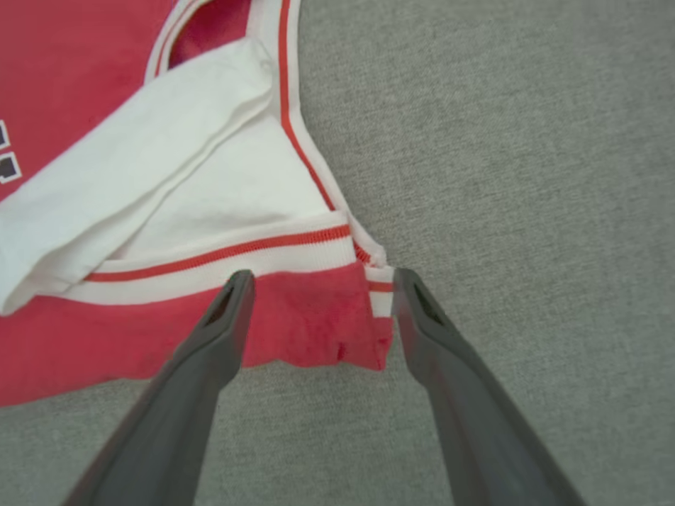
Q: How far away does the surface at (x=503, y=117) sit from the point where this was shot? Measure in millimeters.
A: I'd say 129 mm.
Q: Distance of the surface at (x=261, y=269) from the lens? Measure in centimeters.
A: Maybe 11.2 cm.
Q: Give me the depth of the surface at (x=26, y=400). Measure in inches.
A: Estimated at 5.2 in.
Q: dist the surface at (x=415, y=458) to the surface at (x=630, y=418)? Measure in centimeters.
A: It's about 7.0 cm.
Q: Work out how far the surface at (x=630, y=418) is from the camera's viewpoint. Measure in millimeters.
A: Its depth is about 117 mm.
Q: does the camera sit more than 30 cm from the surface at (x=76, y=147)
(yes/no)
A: no
